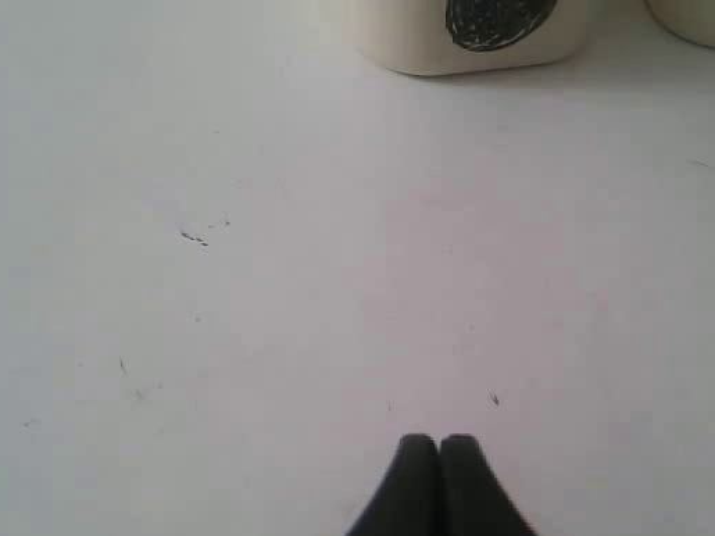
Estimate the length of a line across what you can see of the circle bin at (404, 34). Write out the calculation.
True size ≈ 13.7 cm
Edge pixels: (361, 38), (583, 38)
Apparent size = 583 - 361 = 222 px
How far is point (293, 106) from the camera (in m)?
0.38
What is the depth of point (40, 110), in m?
0.35
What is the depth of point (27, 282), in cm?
26.9
